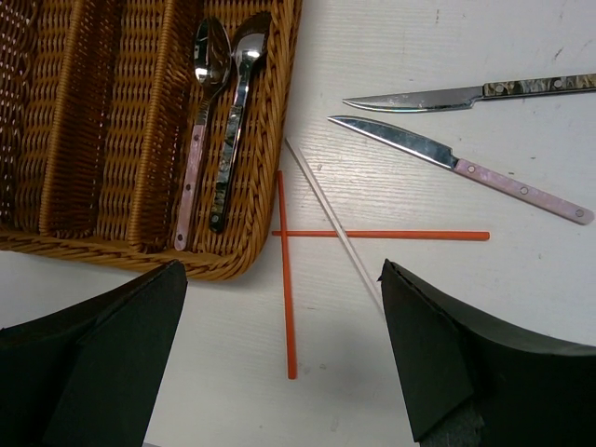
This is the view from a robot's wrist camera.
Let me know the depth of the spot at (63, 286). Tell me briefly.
Its depth is about 36.7 cm.
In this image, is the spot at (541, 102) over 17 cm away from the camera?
Yes.
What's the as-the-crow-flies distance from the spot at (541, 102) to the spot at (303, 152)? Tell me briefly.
The distance is about 20.9 cm.
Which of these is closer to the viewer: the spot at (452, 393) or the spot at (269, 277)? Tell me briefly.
It's the spot at (452, 393).
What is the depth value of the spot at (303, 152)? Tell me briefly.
Its depth is about 33.8 cm.
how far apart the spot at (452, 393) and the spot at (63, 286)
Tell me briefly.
About 39.5 cm, straight-line.
